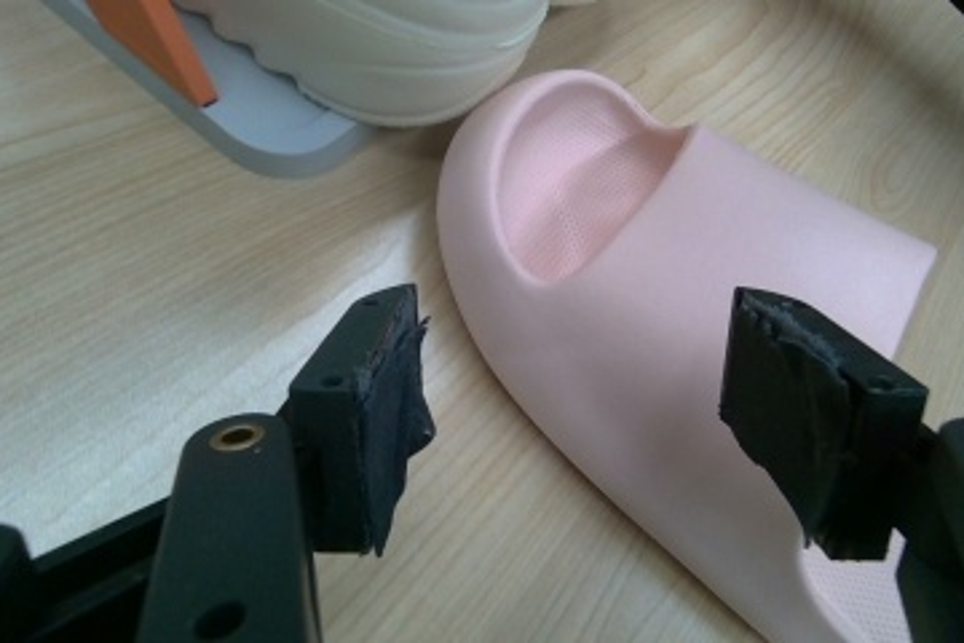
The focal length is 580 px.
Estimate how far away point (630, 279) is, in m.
0.152
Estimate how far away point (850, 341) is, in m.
0.084
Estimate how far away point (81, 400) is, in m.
0.140
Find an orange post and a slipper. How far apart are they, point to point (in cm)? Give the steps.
Orange post: pixel (180, 65), depth ≈ 16.0 cm
Slipper: pixel (566, 148), depth ≈ 19.6 cm
Difference in the image plane ≈ 11.1 cm
Depth difference = 19.6 - 16.0 = 3.6 cm
Distance = √(difference in the image plane² + depth difference²) = √(11.1² + 3.6²) = 11.7 cm
